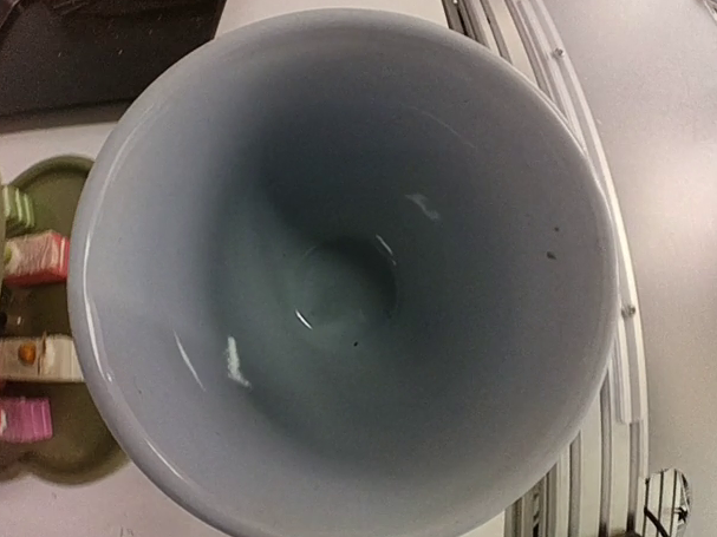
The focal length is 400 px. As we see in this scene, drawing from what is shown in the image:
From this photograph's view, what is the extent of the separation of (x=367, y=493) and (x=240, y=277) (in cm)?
5.8

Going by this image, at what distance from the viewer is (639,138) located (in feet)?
0.975

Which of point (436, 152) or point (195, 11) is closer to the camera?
point (436, 152)

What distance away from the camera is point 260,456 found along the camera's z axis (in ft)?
0.212

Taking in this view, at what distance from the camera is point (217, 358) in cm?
7.8

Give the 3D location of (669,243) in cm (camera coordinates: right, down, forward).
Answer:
(26.9, -2.0, 27.6)

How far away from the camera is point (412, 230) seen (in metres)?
0.107

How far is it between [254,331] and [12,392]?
279mm

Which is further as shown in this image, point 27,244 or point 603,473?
point 603,473

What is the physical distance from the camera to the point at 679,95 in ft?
1.042

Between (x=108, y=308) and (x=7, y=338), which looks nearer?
(x=108, y=308)

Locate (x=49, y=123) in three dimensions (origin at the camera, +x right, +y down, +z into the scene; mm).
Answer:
(-281, -132, 273)

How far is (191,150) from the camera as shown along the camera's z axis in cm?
6.4

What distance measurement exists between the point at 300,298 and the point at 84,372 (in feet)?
0.272

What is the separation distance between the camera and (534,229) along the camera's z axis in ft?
0.228

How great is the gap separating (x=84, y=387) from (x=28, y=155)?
0.215 m

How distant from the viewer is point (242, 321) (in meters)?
0.093
